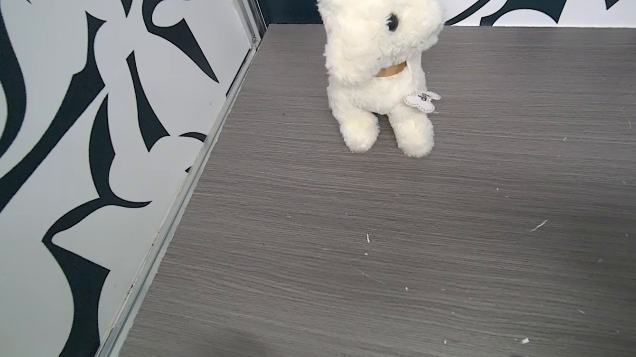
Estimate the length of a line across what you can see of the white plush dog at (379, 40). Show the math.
True size: about 10.2 cm
Endpoints: (327, 40), (436, 40)
Apparent size = 436 - 327 = 109 px
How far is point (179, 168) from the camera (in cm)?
49.1
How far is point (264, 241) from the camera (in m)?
0.380
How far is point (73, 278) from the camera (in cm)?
36.0
